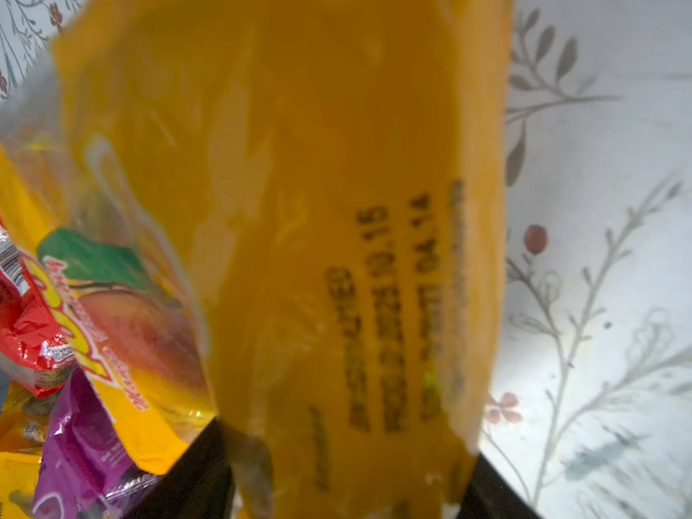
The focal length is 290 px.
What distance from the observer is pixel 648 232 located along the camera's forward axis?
7.4 centimetres

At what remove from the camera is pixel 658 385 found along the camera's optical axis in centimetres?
8.4

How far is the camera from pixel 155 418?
0.339ft

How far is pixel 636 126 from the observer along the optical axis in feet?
0.23

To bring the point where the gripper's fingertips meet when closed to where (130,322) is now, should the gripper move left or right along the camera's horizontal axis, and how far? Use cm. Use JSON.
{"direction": "left", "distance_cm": 5.7}

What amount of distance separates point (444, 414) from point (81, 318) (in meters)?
0.10

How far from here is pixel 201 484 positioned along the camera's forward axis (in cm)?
6.2

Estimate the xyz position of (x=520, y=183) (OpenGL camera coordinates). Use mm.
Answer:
(48, 20, -82)

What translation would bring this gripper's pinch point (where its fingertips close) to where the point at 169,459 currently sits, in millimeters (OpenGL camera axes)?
(-64, -25, -17)

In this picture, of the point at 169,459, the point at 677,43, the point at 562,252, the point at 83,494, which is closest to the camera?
the point at 677,43

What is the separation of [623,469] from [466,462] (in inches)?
2.72

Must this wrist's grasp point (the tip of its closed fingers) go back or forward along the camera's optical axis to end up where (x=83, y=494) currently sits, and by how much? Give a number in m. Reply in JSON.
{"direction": "forward", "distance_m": 0.066}

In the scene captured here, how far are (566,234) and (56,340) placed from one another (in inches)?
11.48

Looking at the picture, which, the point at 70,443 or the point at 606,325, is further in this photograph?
the point at 70,443

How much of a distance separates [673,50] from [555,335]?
0.225ft

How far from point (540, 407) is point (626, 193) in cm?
6.7

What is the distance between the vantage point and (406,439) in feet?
0.17

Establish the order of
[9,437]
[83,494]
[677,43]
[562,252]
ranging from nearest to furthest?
[677,43] → [562,252] → [83,494] → [9,437]

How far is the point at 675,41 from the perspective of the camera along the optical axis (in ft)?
0.21

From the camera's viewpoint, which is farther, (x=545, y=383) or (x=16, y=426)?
(x=16, y=426)

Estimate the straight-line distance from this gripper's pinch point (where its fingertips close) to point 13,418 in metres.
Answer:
0.38

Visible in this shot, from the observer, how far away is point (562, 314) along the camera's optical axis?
88 millimetres

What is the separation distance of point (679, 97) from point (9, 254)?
0.33 m

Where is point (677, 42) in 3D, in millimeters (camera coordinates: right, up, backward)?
(69, 42, -63)

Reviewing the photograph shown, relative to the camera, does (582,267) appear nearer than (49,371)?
Yes

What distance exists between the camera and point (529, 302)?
9.1 centimetres

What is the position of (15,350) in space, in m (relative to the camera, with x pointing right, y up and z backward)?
(-0.227, -0.058, -0.191)
